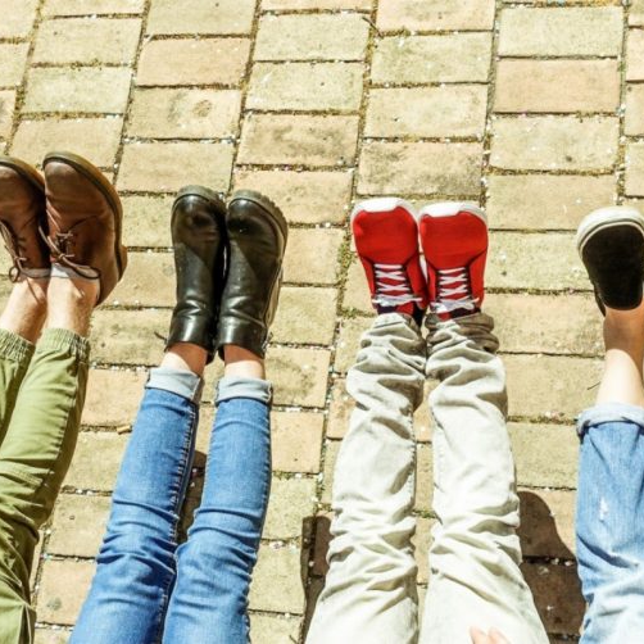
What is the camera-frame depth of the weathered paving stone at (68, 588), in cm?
288.9
